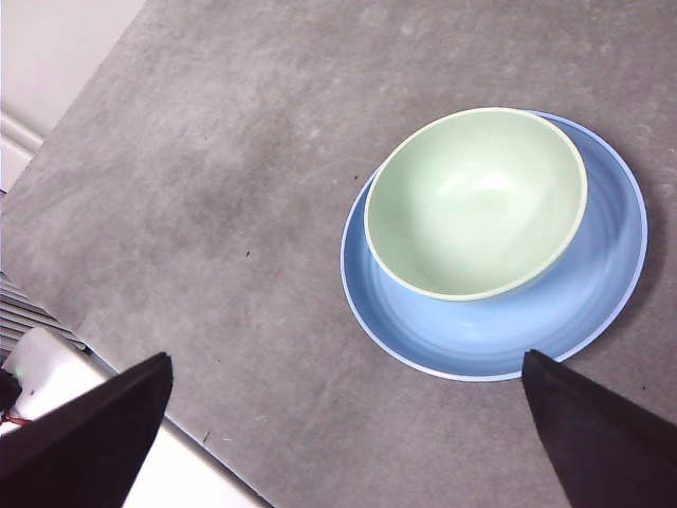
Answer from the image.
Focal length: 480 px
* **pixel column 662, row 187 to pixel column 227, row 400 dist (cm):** 34.3
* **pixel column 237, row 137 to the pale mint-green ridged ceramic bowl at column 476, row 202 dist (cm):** 27.6
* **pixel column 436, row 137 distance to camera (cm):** 34.1
